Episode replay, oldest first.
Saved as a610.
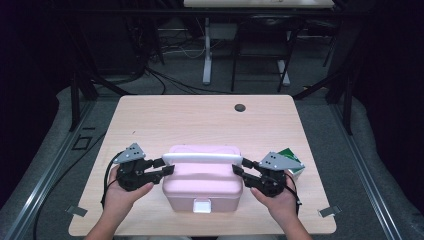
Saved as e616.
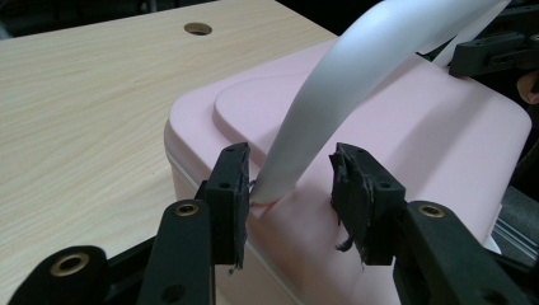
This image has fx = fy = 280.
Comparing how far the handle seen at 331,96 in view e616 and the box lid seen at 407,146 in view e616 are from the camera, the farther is the box lid.
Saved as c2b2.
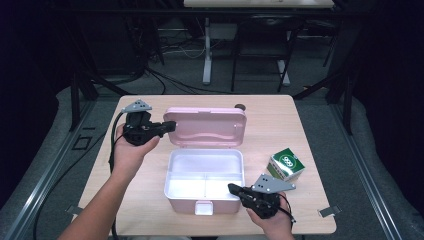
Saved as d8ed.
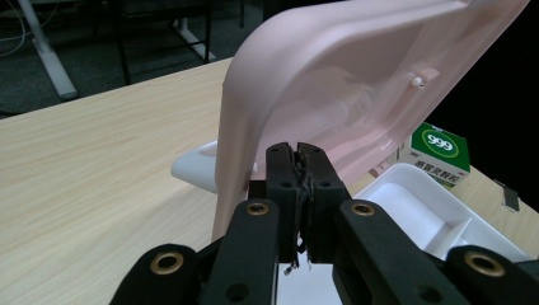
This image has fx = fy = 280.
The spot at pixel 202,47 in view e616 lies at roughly 45.9 centimeters from the camera.
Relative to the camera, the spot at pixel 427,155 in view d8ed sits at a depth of 38.0 centimeters.
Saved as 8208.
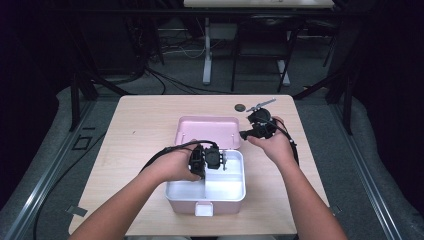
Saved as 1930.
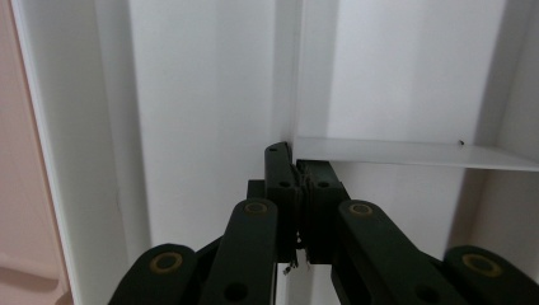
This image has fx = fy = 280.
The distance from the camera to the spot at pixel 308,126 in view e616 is 7.4 centimeters.
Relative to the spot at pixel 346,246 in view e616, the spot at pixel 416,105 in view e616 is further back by 9.5 centimeters.
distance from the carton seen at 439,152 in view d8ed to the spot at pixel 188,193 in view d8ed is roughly 34.9 centimeters
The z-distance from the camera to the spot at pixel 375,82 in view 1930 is 14.6 centimeters.
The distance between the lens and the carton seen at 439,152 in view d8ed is 38.7 centimeters.
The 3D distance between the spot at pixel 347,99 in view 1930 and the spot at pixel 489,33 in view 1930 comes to 7.2 centimeters.
